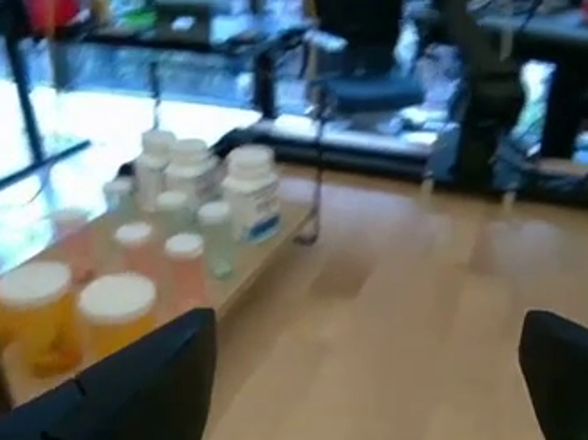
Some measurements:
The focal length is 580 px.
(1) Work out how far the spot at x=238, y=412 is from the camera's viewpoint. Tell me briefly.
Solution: Measured from the camera, the spot at x=238, y=412 is 42.3 centimetres away.
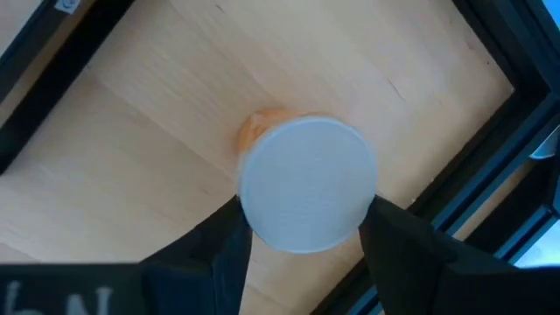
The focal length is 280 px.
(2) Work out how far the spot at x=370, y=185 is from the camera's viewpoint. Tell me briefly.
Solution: Measured from the camera, the spot at x=370, y=185 is 8.9 centimetres away.
